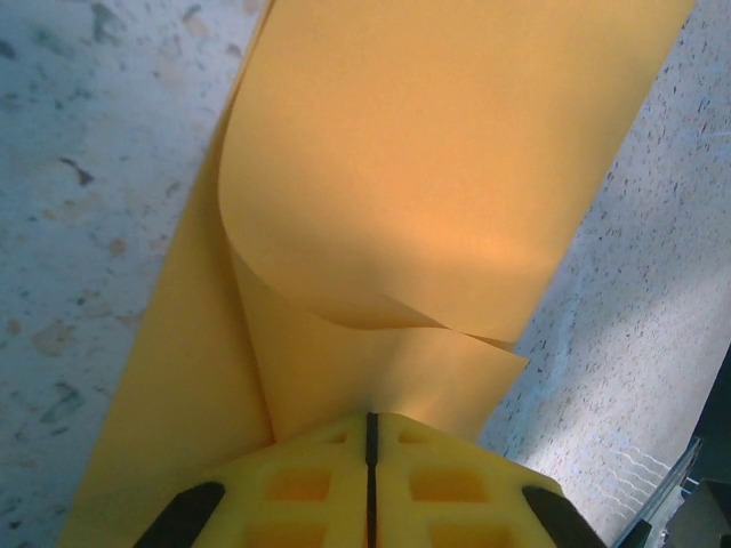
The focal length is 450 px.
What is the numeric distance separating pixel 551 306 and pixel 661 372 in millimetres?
208

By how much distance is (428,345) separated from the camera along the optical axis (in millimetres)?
101

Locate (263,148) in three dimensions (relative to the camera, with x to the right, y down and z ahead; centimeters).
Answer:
(-1.4, -1.7, 6.1)

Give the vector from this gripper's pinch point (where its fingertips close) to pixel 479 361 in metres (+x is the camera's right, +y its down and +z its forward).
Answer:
(0.029, -0.011, 0.026)

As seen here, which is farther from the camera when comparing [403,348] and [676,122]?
[676,122]

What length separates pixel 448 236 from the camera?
0.095 metres

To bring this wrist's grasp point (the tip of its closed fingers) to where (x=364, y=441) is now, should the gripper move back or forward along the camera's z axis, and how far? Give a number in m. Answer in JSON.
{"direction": "back", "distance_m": 0.018}

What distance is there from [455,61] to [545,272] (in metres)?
0.072

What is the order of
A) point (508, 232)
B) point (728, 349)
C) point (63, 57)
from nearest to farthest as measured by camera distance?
point (63, 57) → point (508, 232) → point (728, 349)

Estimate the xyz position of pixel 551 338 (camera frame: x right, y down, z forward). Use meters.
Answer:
(0.061, 0.021, 0.146)

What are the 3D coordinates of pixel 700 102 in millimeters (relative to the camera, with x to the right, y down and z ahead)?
(131, -67, 172)

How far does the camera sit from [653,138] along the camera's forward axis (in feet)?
0.498

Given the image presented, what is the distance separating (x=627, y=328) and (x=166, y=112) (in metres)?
0.212

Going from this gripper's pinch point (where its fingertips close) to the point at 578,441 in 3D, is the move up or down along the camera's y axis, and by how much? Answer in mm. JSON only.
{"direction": "down", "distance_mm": 44}

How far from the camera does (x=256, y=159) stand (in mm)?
61

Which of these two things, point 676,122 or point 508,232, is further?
point 676,122

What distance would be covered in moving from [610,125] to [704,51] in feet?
0.227

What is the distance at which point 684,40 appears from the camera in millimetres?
143

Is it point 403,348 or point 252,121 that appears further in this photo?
point 403,348

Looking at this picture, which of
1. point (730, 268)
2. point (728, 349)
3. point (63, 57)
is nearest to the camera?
point (63, 57)

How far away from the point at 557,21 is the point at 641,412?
27.1 centimetres

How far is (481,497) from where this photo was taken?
63 mm

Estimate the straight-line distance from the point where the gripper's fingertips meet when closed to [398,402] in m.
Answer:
0.010

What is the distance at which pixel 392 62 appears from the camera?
0.071m

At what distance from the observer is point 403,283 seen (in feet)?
0.295

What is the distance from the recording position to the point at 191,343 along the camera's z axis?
63mm
